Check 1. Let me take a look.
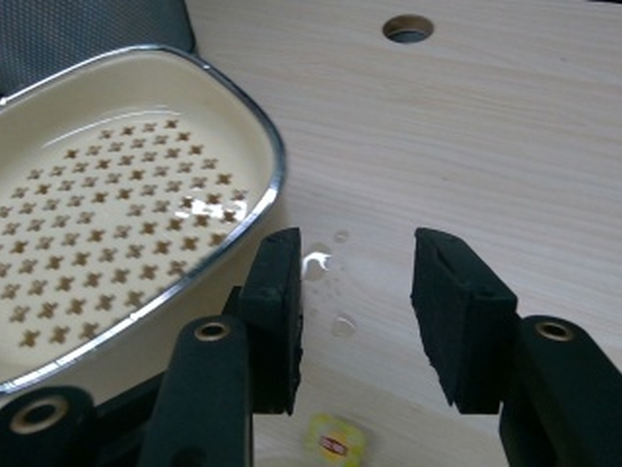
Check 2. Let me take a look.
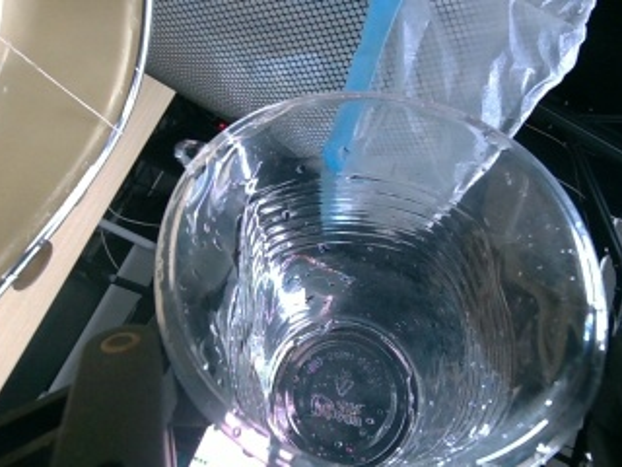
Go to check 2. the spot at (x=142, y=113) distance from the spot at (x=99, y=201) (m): 0.101
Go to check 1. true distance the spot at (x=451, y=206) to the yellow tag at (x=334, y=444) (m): 0.166
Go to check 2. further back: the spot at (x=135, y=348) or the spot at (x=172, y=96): spot at (x=172, y=96)
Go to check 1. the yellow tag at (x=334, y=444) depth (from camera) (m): 0.213
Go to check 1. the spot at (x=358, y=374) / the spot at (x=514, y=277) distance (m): 0.110
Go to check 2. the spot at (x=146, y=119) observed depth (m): 0.437
